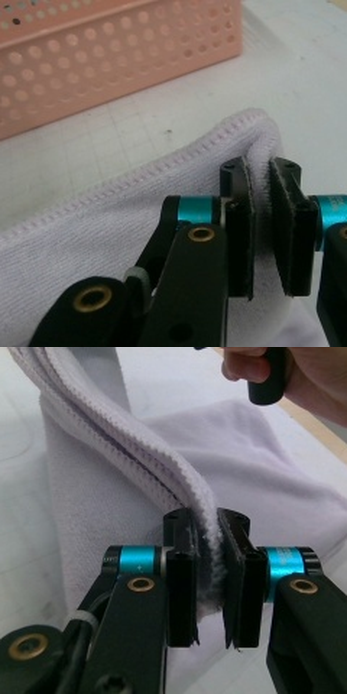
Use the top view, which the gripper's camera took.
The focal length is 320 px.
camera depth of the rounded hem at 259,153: 4 in
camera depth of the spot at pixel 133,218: 5 in
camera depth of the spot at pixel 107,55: 11 in
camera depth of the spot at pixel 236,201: 3 in
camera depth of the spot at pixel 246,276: 3 in
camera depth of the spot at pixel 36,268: 5 in
